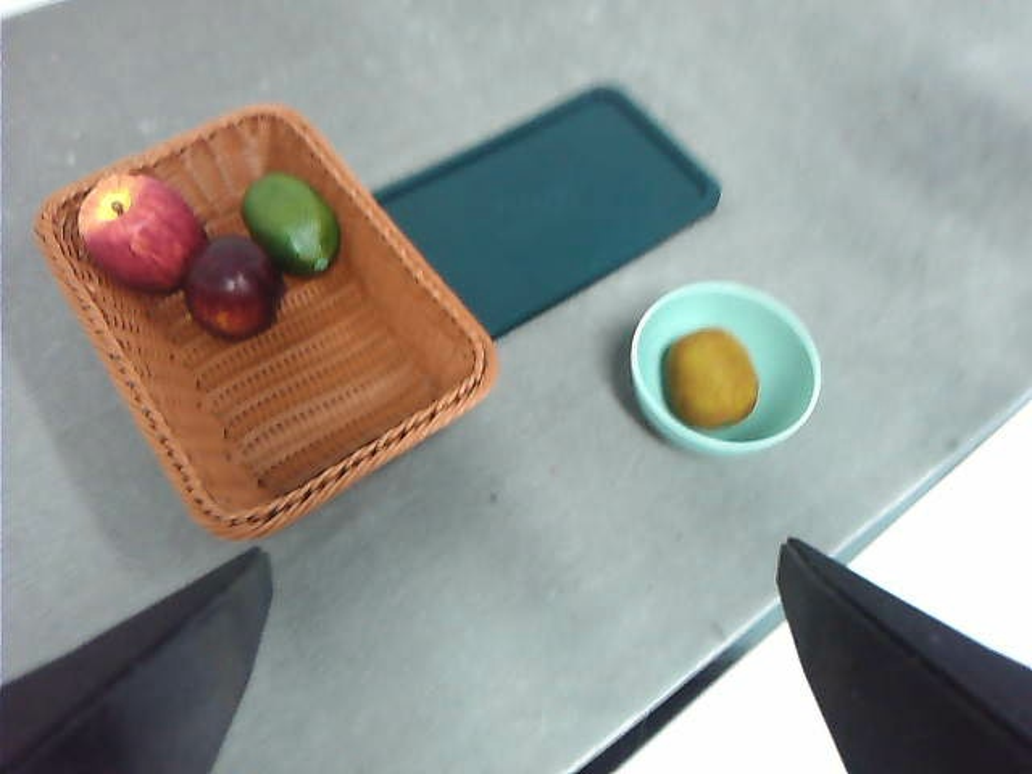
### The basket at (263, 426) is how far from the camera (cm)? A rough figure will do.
About 48cm.

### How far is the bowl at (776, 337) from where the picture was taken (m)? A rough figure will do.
The depth is 0.50m.

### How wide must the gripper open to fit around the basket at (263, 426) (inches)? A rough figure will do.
Best guess: 8in.

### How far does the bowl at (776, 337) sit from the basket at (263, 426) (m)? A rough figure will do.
About 0.35m.

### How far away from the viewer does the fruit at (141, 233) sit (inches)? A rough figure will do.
It's roughly 18in from the lens.

